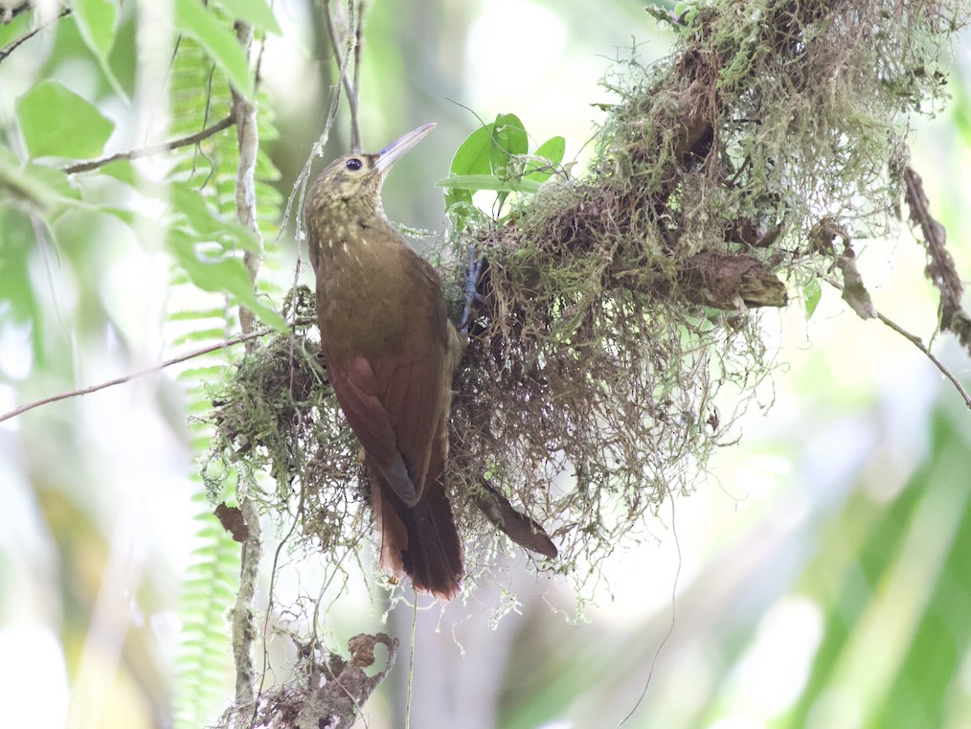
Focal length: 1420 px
The segment joining the point at <673, 179> and the bird near <387, 360> has a length of 14.0 centimetres.
The real-world distance between the point at <640, 471> and the point at <407, 557> is approximately 10.8 centimetres.
Relative to the camera, the bird near <387, 360> sits at a depth of 59.9 centimetres.
Relative to the camera, the point at <407, 557> sits at a depth of 61.8 centimetres.
From the lens, the point at <673, 179> is about 58.6 centimetres away.
Along the camera's viewing axis, the point at <640, 471> is 61.7 centimetres out.
From the viewpoint of this photo, the point at <297, 371> is 63.3 centimetres away.
